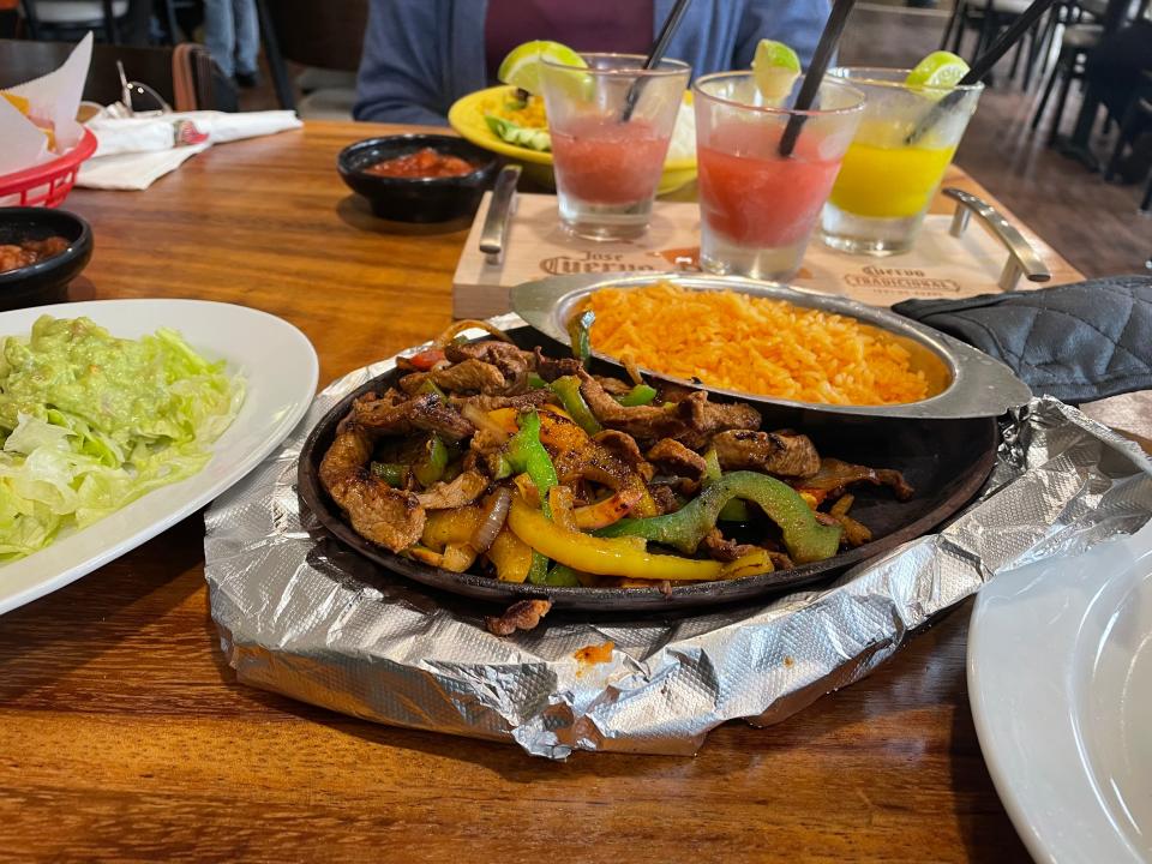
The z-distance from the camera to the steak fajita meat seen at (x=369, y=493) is 418 millimetres.
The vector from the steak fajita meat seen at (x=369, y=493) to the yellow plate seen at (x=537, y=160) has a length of 395 millimetres.
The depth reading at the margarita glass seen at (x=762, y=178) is 602 millimetres.
